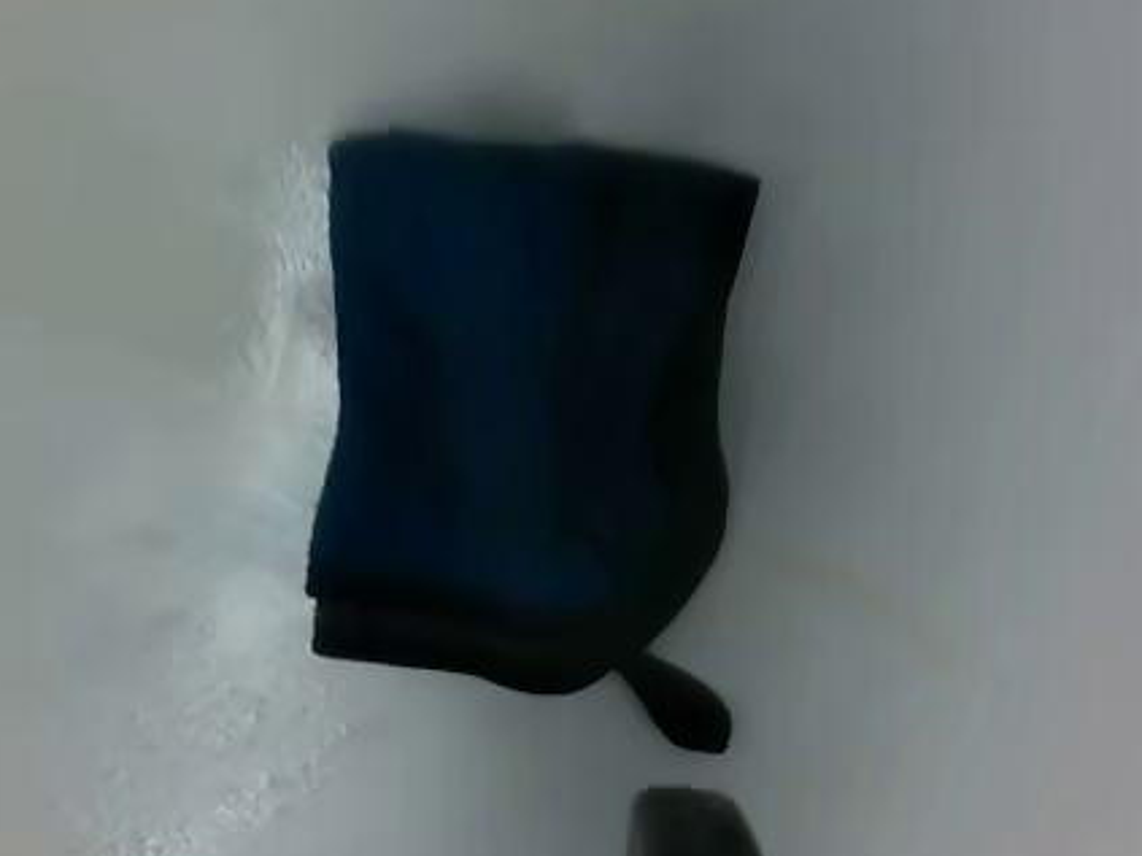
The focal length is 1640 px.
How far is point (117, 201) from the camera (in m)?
0.368
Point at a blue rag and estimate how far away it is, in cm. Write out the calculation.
Position in the image: (530, 409)
Edges: (516, 689), (546, 145)
Size in pixels = sqrt((546 - 516)^2 + (689 - 145)^2) = 545 px
Physical size ≈ 12.9 cm
Distance from the camera = focal length * physical size / size in pixels = 1640 * 12.9 / 545 = 38.8 cm
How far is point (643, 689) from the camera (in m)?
0.398
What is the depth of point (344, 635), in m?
0.391
